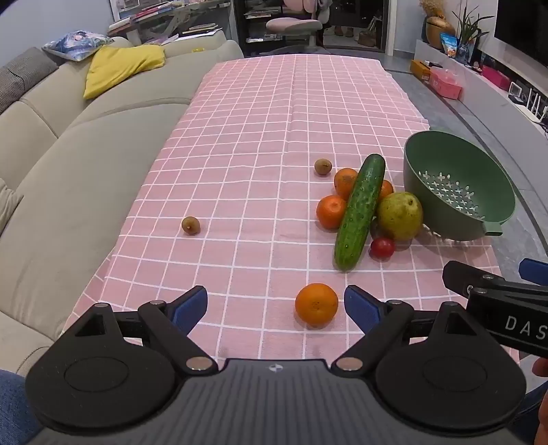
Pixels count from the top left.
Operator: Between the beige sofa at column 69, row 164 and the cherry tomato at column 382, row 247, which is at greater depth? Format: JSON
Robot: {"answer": "beige sofa"}
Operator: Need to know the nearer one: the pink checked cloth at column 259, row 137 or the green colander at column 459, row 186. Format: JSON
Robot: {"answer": "green colander"}
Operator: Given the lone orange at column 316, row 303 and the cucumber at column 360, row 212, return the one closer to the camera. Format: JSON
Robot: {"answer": "lone orange"}
